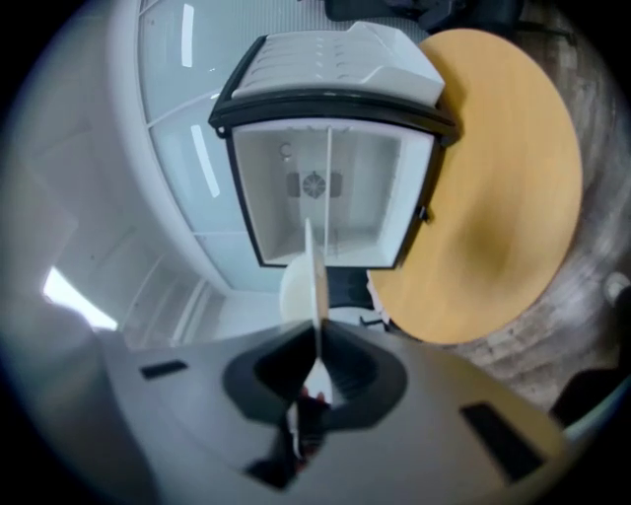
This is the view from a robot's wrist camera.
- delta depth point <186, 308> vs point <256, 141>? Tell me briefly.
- By about 121.4 centimeters.
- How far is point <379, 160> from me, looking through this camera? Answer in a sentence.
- Its depth is about 41.7 centimeters.
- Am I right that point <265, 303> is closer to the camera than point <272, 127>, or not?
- nope
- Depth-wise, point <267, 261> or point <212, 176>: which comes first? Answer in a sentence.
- Point <267, 261> is nearer.
